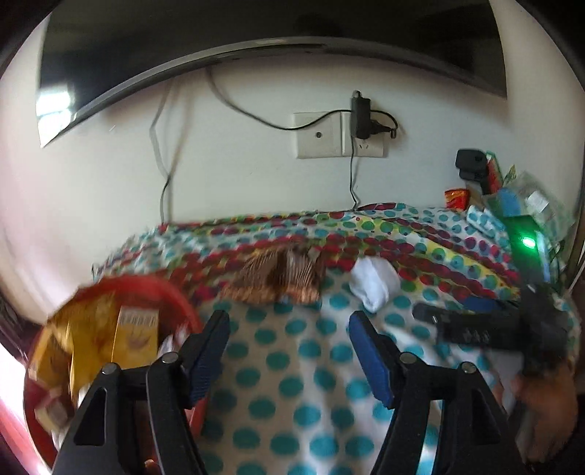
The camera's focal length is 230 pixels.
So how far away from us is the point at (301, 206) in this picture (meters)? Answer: 0.441 m
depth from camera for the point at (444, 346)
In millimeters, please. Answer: 186 mm
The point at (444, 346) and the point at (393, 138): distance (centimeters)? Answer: 35.3 cm
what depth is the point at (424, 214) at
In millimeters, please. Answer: 422 mm
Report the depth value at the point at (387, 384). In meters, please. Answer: 0.064 m
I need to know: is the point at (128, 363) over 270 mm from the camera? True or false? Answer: false
